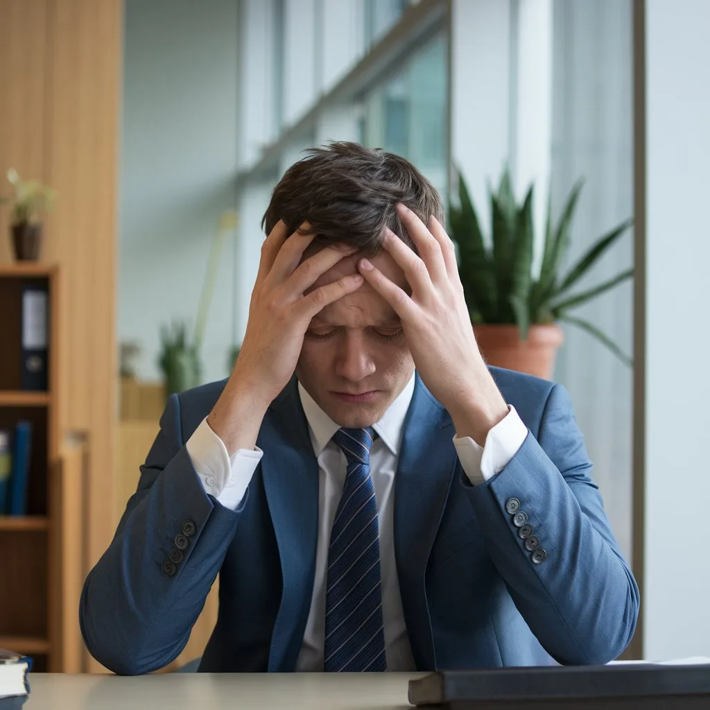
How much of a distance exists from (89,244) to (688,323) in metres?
2.38

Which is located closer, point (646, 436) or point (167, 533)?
point (167, 533)

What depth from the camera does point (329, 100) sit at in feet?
19.8

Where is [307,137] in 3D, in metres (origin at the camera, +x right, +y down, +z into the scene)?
(-0.33, -1.52, 6.70)

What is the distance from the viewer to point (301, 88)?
7031 millimetres

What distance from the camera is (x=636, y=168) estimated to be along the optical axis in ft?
7.48

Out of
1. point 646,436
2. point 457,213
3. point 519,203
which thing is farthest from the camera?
point 519,203

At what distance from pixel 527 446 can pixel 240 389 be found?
42 cm

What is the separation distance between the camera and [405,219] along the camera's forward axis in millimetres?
1402

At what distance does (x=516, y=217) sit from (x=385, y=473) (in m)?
1.64

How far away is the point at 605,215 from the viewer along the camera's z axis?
3.05 m

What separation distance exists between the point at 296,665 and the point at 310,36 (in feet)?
19.9

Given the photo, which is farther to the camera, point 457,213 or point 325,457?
point 457,213

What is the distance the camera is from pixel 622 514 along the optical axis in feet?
9.41

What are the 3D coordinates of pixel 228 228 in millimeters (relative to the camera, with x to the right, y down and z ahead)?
(-1068, -1068, 8062)

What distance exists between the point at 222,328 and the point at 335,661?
6707 millimetres

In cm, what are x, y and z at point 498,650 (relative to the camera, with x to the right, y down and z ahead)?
(22, 44, 144)

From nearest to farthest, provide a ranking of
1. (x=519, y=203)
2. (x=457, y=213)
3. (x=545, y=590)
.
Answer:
(x=545, y=590) → (x=457, y=213) → (x=519, y=203)

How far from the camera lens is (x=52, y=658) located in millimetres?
3455

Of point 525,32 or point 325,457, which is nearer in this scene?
point 325,457

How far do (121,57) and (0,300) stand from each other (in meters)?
1.10

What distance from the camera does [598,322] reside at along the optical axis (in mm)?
3070

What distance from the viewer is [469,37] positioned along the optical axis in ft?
13.0
